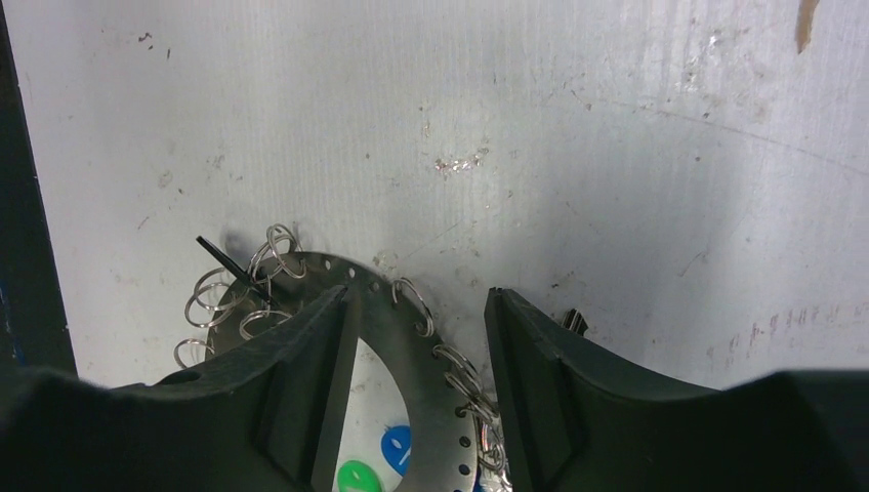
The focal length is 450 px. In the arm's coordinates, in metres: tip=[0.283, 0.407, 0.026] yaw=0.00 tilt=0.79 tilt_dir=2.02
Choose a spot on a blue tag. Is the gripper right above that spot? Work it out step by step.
Blue tag: pixel (397, 438)
Going straight down, the gripper lands at: (436, 290)
Gap right in the picture ~ -0.018 m
Gap up in the picture ~ -0.065 m
Picture right, in the arm's axes = (cos(yaw), sin(yaw)) = (cos(0.00), sin(0.00)) = (1.000, 0.000)
Picture up, in the arm's axes = (-sin(yaw), cos(yaw)) = (0.000, 1.000)
Move = gap right * picture right + gap up * picture up = -0.018 * (1.000, 0.000) + (-0.065) * (0.000, 1.000) = (-0.018, -0.065) m
Goal = tip + move = (0.283, 0.407) + (-0.018, -0.065) = (0.265, 0.342) m
Length of the move = sqrt((-0.018)**2 + (-0.065)**2) = 0.067 m
Lined up (within 0.02 m)? 0.067 >= 0.02, so no
